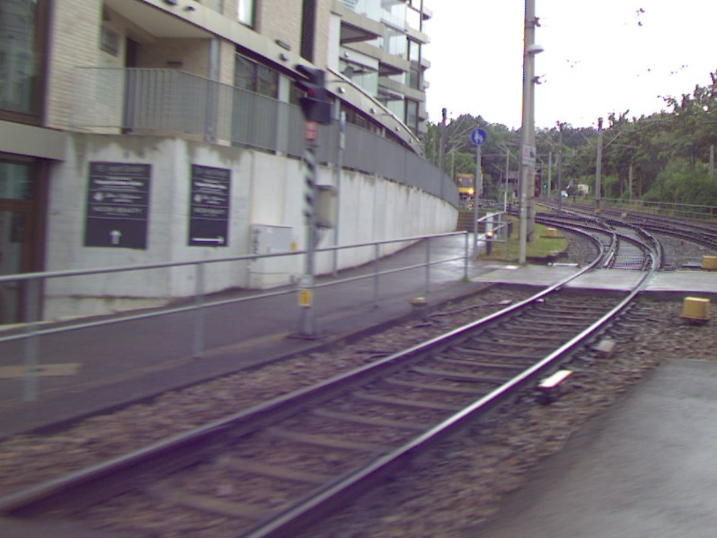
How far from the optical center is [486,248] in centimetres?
2129

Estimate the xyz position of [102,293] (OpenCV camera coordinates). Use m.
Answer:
(-3.86, 0.33, 12.63)

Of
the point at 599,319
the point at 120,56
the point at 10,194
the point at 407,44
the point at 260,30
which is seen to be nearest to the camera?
the point at 599,319

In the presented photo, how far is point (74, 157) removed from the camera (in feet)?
41.5

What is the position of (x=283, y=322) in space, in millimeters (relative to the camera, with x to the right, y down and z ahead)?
(-917, 628, 10236)

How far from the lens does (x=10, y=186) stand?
14.0 m

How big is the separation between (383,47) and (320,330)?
2283 centimetres

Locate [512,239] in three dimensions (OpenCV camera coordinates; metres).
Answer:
(4.68, -0.85, 23.86)

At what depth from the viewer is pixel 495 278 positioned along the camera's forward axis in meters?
15.0

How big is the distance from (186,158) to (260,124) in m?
2.05

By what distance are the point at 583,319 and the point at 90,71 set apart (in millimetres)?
8551

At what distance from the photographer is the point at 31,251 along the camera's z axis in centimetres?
1249

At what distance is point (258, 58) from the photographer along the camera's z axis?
59.0ft

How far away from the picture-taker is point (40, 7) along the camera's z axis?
12.3 meters

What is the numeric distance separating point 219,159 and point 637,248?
54.8ft

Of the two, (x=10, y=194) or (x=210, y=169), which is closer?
(x=210, y=169)

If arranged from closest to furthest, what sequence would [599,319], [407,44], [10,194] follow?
[599,319] < [10,194] < [407,44]

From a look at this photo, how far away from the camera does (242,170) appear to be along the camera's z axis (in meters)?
13.8

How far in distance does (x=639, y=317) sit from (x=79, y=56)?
31.2ft

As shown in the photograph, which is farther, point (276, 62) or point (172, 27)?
point (276, 62)

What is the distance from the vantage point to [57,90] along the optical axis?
12.5 metres

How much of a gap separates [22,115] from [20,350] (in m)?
4.84

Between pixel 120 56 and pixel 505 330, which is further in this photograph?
pixel 120 56
